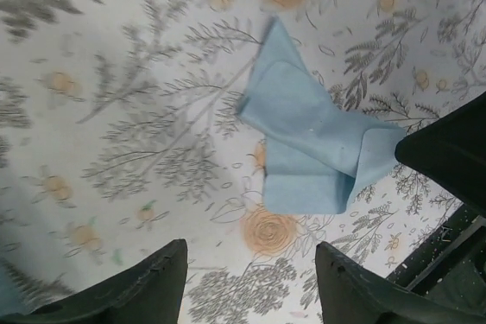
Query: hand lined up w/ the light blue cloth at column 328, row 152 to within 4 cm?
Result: No
